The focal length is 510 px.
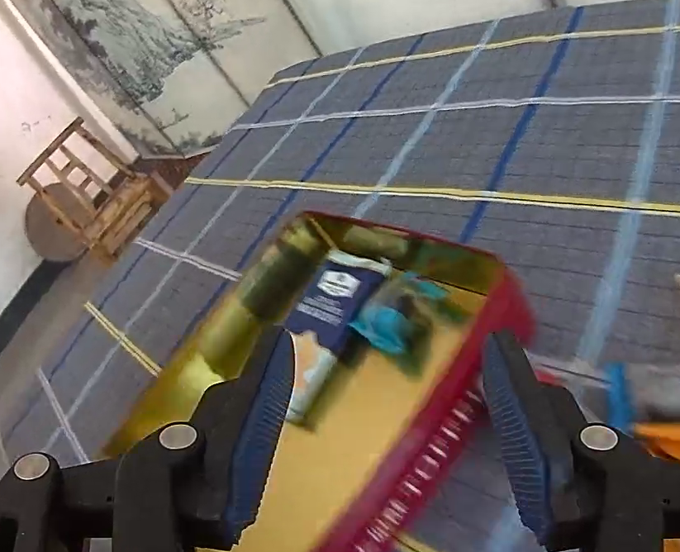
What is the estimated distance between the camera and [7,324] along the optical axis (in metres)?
2.68

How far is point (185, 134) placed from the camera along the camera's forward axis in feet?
5.50

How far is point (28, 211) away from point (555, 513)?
3.12 metres

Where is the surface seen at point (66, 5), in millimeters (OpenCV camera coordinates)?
(-929, -844, 1326)

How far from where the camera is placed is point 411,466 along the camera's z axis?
0.21m

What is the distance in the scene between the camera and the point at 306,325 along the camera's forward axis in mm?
323

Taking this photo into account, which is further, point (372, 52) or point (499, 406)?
point (372, 52)

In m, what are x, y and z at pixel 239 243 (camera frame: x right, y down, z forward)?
(-0.096, -0.030, 0.476)

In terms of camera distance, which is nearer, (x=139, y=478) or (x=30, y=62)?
(x=139, y=478)

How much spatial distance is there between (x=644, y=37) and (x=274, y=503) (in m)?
0.45

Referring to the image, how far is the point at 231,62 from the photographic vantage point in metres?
1.22

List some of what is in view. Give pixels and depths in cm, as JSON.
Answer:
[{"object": "wooden chair", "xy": [85, 184], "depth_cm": 201.8}, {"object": "blue cracker pack", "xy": [330, 307], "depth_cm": 32.1}, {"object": "small teal snack", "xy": [387, 321], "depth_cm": 27.9}]

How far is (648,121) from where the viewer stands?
0.948 feet

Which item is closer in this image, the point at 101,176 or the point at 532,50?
the point at 532,50

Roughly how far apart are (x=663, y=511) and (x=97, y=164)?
247.4cm

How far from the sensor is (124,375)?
438mm

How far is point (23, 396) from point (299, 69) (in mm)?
611

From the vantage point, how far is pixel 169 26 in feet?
4.08
